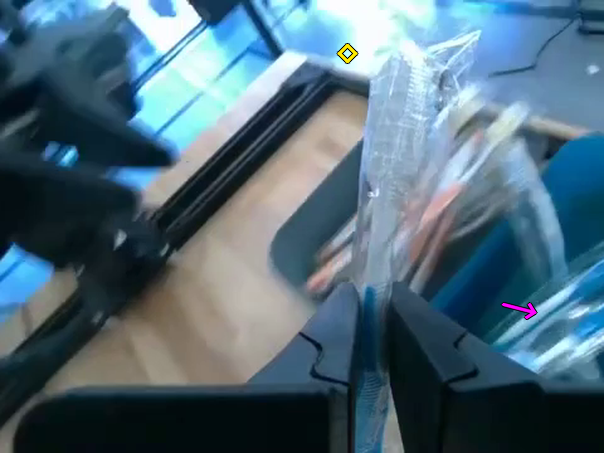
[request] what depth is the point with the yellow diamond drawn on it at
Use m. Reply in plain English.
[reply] 2.224m from the camera.
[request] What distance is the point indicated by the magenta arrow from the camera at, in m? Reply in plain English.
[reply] Roughly 0.242m from the viewpoint.
